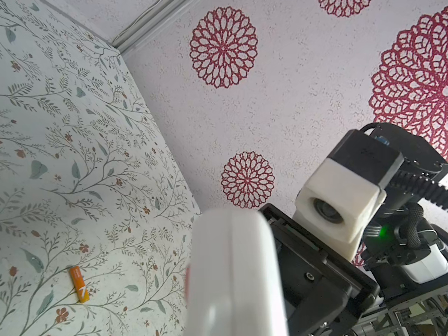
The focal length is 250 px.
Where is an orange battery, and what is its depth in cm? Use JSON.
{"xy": [76, 275], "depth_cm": 31.4}
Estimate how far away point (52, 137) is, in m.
0.39
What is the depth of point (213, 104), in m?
0.79
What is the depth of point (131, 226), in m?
0.46
